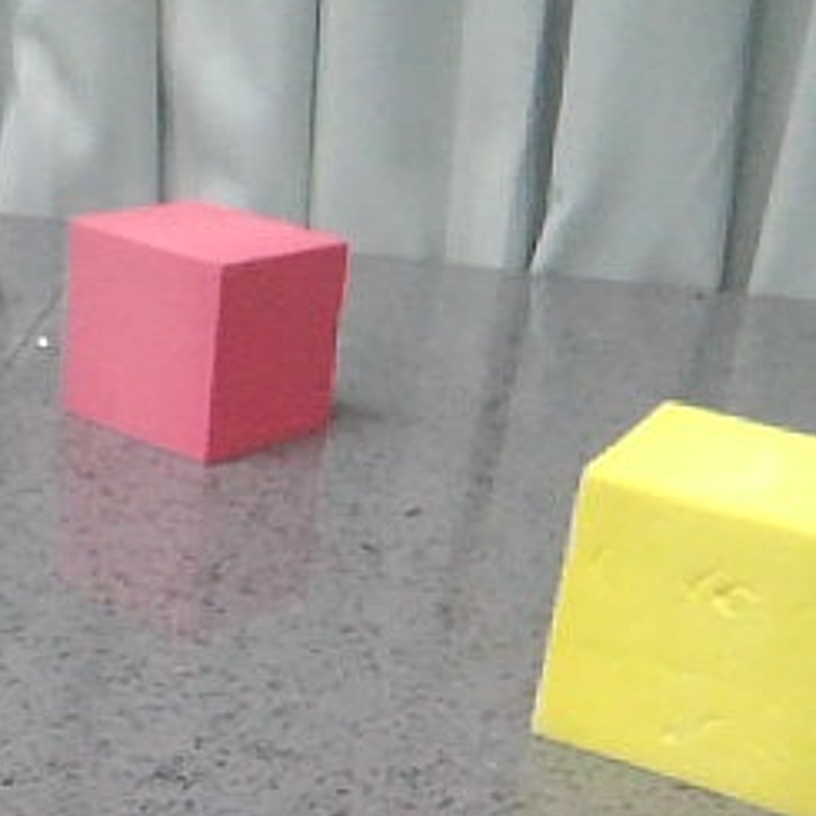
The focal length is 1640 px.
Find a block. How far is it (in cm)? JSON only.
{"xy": [747, 557], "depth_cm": 31.3}
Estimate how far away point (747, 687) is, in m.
0.322
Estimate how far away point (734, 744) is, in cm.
32.7
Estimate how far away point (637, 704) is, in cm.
33.5
